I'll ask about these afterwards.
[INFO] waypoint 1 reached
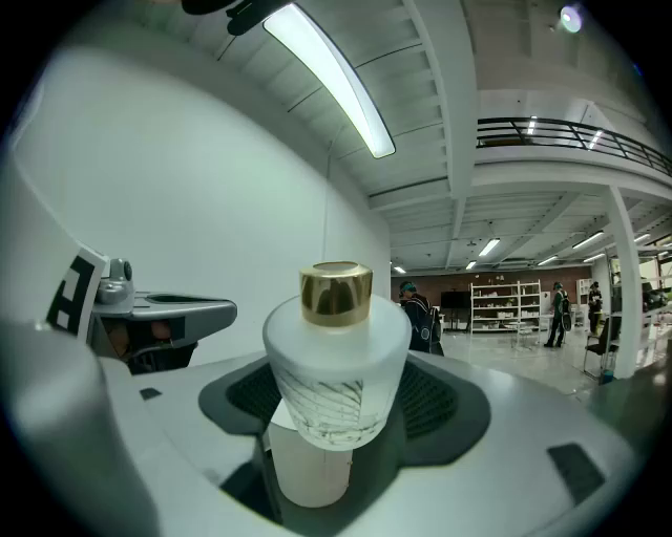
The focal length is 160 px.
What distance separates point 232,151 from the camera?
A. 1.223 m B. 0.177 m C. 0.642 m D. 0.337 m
C. 0.642 m
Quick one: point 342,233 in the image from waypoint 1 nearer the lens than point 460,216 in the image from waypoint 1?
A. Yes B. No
A. Yes
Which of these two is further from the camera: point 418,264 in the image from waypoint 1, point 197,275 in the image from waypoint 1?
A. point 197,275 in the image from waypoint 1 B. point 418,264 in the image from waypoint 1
B. point 418,264 in the image from waypoint 1
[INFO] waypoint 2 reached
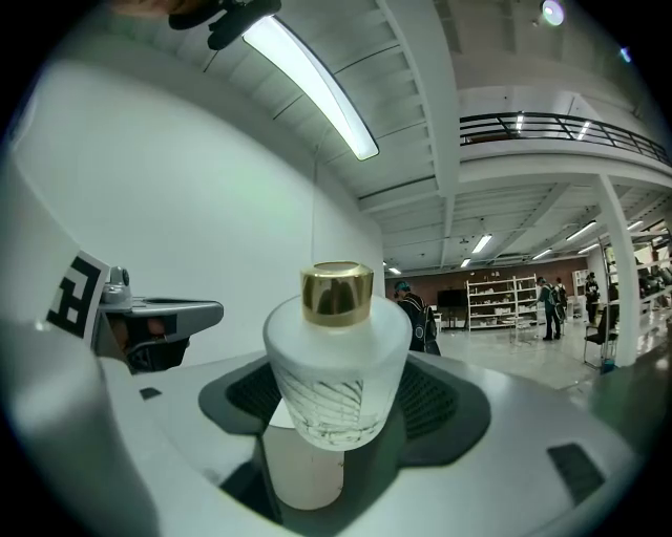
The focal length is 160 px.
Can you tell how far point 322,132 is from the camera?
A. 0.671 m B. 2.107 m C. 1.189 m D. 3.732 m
C. 1.189 m
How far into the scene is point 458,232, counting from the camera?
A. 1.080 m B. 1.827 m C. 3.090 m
C. 3.090 m
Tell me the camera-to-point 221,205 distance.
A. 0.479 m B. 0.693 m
B. 0.693 m
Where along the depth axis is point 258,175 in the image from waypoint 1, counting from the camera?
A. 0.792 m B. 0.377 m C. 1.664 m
A. 0.792 m
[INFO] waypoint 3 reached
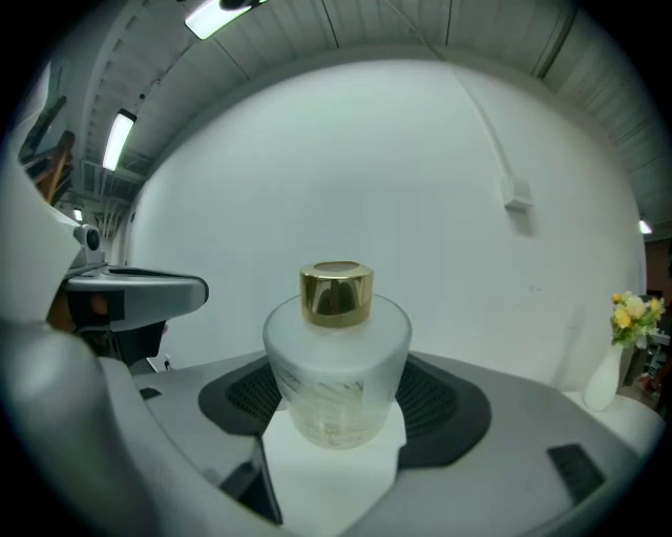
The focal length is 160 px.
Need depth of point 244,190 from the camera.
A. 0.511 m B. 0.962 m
A. 0.511 m
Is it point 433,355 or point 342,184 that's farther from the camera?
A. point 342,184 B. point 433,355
A. point 342,184
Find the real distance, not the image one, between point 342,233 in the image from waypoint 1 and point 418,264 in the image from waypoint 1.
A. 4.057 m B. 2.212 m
A. 4.057 m
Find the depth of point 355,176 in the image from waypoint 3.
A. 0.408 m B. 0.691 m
A. 0.408 m
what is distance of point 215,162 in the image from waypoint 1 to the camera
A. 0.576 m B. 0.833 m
A. 0.576 m
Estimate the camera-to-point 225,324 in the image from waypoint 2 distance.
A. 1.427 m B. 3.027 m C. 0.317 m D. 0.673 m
D. 0.673 m
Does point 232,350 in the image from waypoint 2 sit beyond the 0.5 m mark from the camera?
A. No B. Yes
B. Yes
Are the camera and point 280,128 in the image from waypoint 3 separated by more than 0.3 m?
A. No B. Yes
B. Yes
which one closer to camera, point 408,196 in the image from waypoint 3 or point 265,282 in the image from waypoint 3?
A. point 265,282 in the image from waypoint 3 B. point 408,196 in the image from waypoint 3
B. point 408,196 in the image from waypoint 3
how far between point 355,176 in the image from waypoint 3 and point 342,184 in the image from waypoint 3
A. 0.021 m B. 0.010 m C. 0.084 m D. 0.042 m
D. 0.042 m
